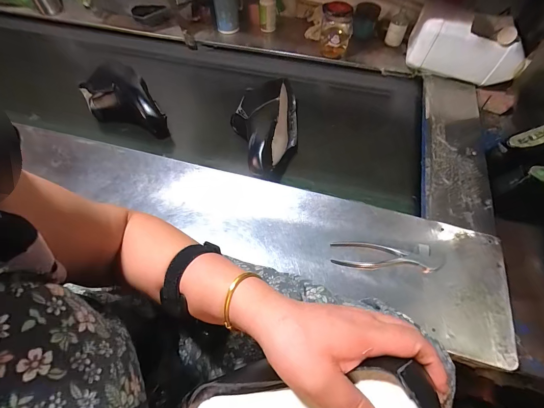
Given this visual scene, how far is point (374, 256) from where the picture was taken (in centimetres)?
50.6

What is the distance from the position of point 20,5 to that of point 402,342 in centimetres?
141.3

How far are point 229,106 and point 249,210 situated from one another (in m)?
0.399

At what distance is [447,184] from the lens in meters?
0.600

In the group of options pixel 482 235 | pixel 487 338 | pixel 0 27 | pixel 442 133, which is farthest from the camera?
pixel 0 27

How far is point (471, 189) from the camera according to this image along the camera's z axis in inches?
23.19

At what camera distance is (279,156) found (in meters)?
0.615

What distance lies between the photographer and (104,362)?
199mm

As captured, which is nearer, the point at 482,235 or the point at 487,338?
the point at 487,338

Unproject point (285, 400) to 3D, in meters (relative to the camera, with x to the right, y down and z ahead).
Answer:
(0.011, 0.158, 0.229)

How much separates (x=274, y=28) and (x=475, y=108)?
0.648m

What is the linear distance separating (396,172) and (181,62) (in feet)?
2.305

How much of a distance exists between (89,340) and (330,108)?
2.357 ft

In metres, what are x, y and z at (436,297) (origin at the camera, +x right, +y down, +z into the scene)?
(0.272, 0.155, 0.472)

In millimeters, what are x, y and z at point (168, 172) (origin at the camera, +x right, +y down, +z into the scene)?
(-220, -67, 605)

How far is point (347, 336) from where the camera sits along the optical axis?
208mm

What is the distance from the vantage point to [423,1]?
2.672 feet

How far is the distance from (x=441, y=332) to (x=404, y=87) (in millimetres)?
646

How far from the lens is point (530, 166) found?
21.40 inches

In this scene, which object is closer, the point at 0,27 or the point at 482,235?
the point at 482,235

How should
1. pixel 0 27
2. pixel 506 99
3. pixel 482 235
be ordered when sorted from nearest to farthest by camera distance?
pixel 482 235 → pixel 506 99 → pixel 0 27

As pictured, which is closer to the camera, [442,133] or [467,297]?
[467,297]

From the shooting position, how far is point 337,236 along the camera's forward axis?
52.9 centimetres
